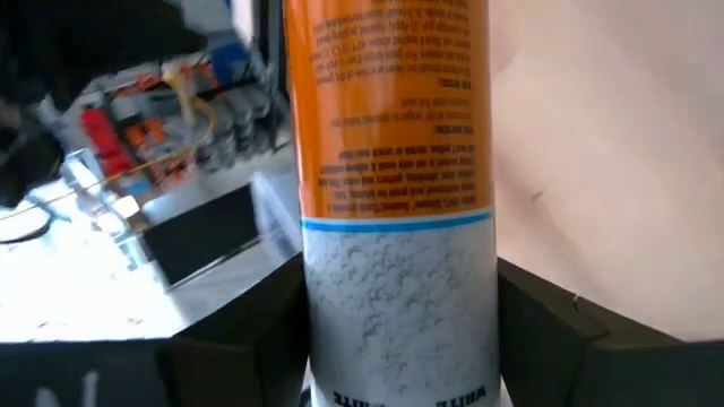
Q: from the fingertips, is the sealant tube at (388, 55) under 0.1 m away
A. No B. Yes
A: B
